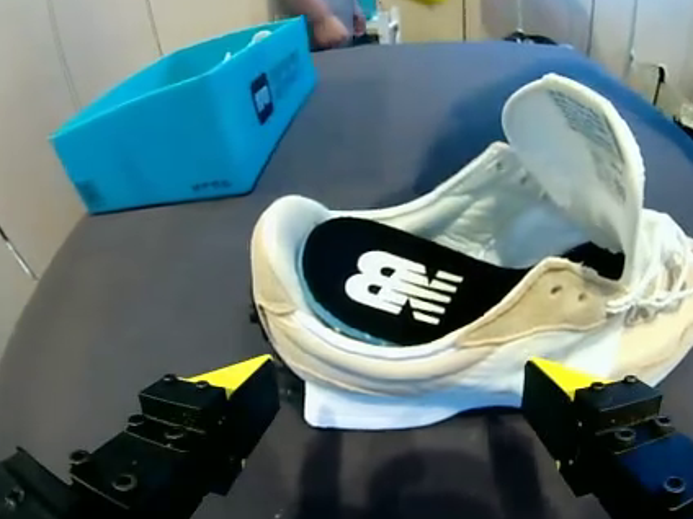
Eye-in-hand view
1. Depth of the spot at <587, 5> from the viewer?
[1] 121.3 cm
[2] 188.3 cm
[1]
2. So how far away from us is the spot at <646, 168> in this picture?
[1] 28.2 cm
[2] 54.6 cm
[1]
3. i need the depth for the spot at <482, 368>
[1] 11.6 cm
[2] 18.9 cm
[1]
